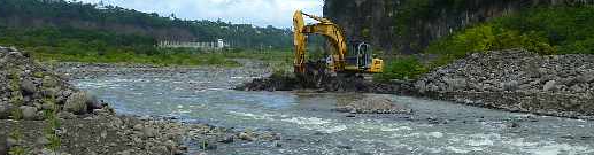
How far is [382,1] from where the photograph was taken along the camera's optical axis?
75579 mm

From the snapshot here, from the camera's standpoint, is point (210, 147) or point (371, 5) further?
point (371, 5)

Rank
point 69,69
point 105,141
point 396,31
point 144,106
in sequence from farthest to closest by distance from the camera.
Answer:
point 396,31
point 69,69
point 144,106
point 105,141

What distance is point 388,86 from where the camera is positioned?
33417mm

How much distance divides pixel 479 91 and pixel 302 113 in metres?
8.77

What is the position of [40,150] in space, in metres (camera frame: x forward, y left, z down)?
(11.51, 4.21, 1.21)

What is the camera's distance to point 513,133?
17.2 meters

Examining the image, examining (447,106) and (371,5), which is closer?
(447,106)

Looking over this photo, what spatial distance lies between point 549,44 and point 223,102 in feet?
62.3

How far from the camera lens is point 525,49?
110 feet

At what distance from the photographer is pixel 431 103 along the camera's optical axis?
26635 millimetres

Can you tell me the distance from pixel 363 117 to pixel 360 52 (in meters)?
13.8

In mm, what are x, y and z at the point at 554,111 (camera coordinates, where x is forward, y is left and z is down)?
(21898, -8206, 1098)

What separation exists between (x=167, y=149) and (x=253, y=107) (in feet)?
39.1

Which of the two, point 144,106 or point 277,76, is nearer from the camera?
point 144,106

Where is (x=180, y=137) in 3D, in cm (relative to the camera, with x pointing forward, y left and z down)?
(1553, 259, 133)

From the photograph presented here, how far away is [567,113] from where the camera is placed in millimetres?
21363

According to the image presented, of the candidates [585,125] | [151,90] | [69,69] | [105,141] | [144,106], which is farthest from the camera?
[69,69]

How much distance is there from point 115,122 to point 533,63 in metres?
20.9

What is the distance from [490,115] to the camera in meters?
21.9

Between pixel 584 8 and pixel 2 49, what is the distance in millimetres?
33879

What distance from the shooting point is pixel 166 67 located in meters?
69.5

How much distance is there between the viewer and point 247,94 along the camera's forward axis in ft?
105
